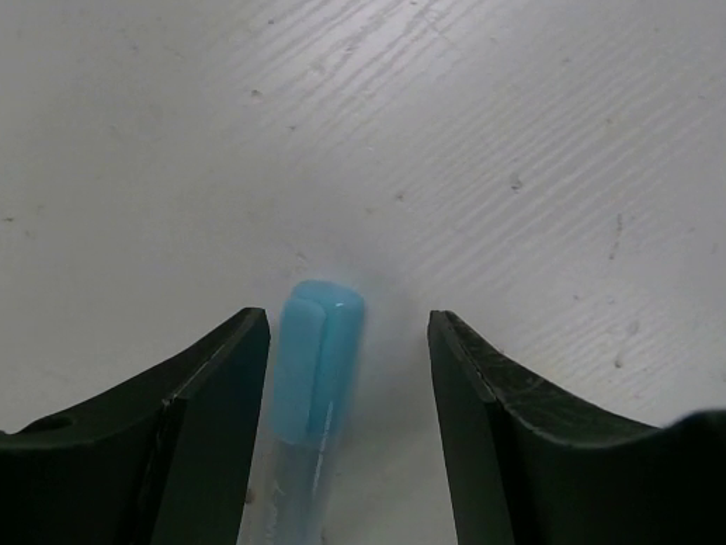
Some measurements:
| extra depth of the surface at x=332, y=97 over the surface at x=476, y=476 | 7 cm |
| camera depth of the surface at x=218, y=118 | 16 cm |
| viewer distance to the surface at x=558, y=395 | 9 cm |
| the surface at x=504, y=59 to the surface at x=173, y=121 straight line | 10 cm |
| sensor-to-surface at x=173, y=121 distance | 16 cm |
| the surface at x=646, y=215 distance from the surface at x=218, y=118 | 13 cm |
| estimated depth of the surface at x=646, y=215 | 16 cm |
